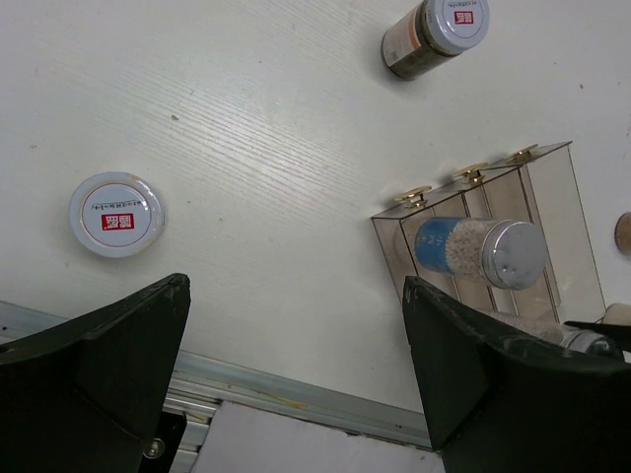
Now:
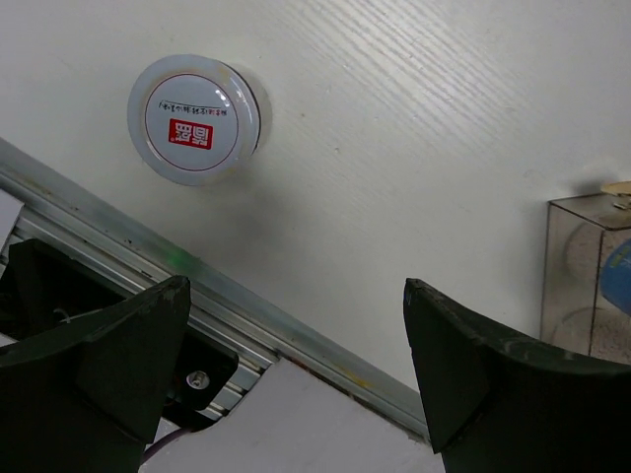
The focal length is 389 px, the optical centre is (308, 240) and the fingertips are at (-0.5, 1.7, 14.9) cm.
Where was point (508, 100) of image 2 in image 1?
[322, 161]
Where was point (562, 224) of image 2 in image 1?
[386, 230]
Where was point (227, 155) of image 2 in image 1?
[146, 229]
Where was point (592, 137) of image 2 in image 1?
[379, 171]
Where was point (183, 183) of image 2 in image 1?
[118, 257]
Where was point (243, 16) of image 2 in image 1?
[129, 145]
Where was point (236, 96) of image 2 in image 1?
[145, 190]
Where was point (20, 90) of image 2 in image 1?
out of view
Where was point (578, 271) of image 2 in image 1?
[405, 257]
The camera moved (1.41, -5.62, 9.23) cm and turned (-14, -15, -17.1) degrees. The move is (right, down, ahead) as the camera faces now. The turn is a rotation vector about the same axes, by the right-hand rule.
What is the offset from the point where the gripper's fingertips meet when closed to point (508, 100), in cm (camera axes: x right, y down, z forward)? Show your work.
In image 1: (322, 161)
Lens distortion: small, but the parallax is too slight for a reliable depth
Estimated depth ~ 26.8 cm
Right of the camera ~ 14.0 cm
Down from the camera ~ -9.8 cm
From the fingertips = (right, down, depth) - fingertips = (14.0, -9.8, 26.8) - (-0.5, 1.7, 14.9) = (14.5, -11.5, 11.9) cm
Between the fingers? no
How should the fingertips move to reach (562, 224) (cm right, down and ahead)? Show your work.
In image 1: (386, 230)
Lens distortion: small
Corrected for the turn = (386, 230) rotated by (14, 15, 17.1) degrees = (519, 171)
Disparity in y = 171 - 224 = -53 px
Pixels from centre = 171 - 240 = -69 px
Depth = (focal length * move down - pixels from centre * move ahead) / disparity = (389 * (-5.62) - (-69) * 9.23) / (-53) = (-2186.18 - (-636.87)) / (-53) = -1549.31 / (-53) = 29.2 cm
Right of the camera ~ 19.4 cm
Down from the camera ~ -1.2 cm
From the fingertips = (right, down, depth) - fingertips = (19.4, -1.2, 29.2) - (-0.5, 1.7, 14.9) = (19.9, -2.9, 14.3) cm
Between the fingers? no
